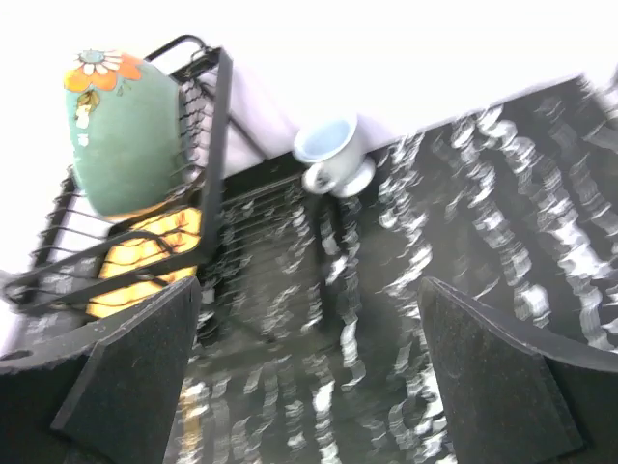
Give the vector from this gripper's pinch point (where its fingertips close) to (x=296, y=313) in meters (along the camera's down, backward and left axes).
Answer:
(0.081, -0.340, 0.019)

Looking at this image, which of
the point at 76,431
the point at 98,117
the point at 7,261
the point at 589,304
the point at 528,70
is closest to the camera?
the point at 76,431

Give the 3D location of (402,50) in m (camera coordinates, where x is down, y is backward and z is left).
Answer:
(-0.222, -0.449, -0.107)

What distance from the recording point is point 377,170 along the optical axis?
55.2 centimetres

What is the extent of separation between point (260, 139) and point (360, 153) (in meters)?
0.150

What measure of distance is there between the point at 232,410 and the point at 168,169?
0.303m

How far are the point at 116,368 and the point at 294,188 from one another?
0.536 m

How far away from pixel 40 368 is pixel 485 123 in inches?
21.80

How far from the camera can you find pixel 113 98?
284 millimetres

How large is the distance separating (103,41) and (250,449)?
49.4 cm

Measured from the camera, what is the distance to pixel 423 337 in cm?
40.1

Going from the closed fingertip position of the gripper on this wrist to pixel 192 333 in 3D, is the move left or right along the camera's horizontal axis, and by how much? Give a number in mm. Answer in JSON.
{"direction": "left", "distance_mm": 43}

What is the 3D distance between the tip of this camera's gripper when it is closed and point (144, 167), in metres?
0.225

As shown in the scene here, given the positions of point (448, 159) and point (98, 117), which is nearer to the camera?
point (98, 117)

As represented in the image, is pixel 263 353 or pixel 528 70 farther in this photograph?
pixel 528 70

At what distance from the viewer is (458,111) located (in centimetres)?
52.5

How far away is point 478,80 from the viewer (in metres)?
0.485

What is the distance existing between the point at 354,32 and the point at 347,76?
56 millimetres

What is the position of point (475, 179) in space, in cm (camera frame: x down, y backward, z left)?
(-7.1, -47.1, -20.3)

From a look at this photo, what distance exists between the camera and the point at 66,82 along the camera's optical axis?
27.3 centimetres

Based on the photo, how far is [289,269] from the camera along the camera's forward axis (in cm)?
53.2

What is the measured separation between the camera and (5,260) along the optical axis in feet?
2.642

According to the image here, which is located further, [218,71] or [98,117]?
[218,71]

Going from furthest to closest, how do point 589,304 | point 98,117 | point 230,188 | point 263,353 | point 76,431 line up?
1. point 230,188
2. point 263,353
3. point 589,304
4. point 98,117
5. point 76,431

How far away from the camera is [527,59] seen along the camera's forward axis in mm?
463

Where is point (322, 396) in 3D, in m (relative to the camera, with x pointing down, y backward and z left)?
(0.178, -0.418, -0.010)

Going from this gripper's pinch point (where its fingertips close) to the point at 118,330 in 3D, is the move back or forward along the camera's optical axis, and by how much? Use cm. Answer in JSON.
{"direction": "back", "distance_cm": 5.7}
